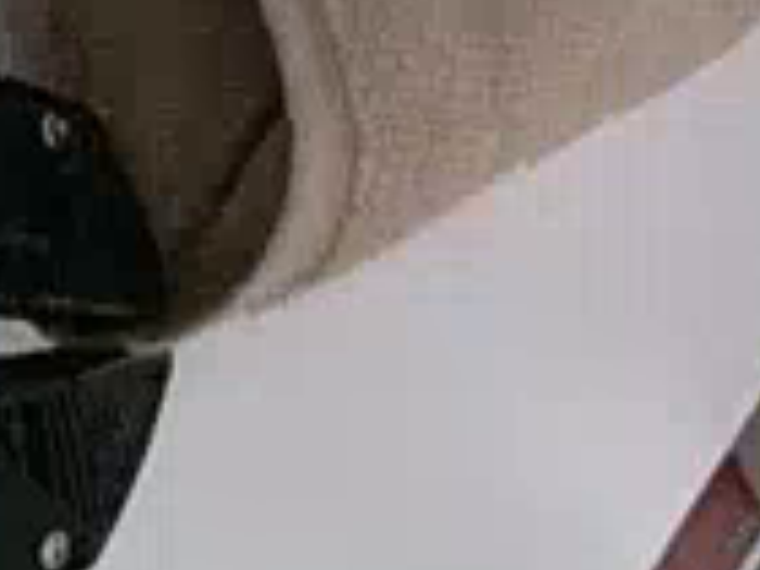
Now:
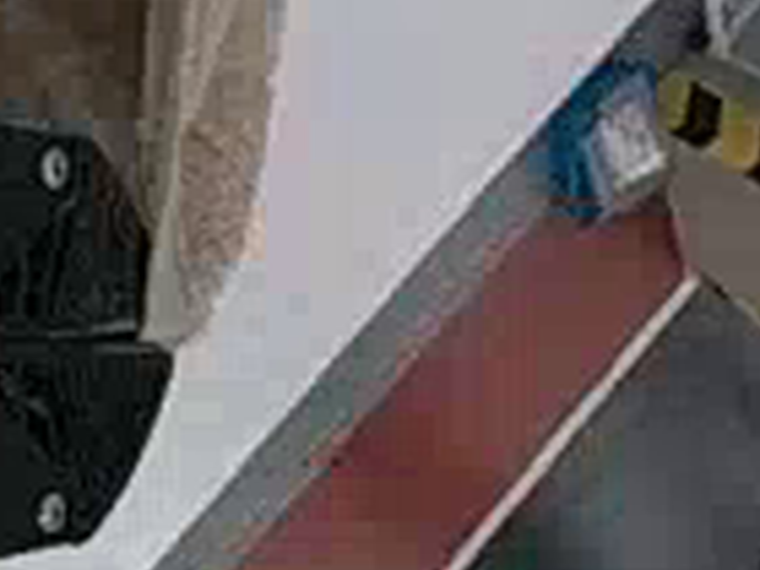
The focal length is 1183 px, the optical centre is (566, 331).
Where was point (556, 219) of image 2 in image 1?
hidden
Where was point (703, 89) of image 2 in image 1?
hidden
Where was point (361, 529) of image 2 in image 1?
out of view
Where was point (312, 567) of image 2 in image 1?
out of view
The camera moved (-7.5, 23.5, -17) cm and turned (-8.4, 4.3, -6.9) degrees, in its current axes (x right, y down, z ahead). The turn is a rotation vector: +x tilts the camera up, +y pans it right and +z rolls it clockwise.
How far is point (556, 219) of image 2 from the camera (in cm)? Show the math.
Match in image 1: hidden, so can't triangulate
Estimated depth ≈ 249.8 cm
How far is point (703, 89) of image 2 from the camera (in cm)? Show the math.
Match in image 1: hidden, so can't triangulate
Estimated depth ≈ 244.4 cm
